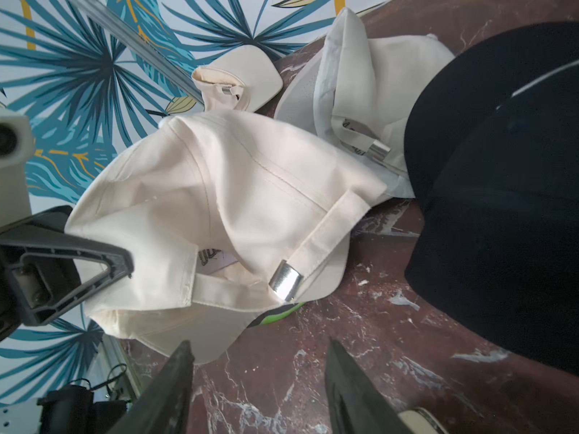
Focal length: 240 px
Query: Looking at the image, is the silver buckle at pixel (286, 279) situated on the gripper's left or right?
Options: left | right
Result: right
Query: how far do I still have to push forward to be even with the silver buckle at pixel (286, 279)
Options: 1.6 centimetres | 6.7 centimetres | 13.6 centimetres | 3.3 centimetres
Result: 6.7 centimetres
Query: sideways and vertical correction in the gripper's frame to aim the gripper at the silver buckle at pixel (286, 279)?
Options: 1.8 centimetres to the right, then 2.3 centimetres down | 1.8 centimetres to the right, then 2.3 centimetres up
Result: 1.8 centimetres to the right, then 2.3 centimetres down
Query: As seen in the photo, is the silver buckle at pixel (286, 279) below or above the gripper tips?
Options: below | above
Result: above
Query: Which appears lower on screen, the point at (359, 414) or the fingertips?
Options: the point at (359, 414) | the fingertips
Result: the point at (359, 414)
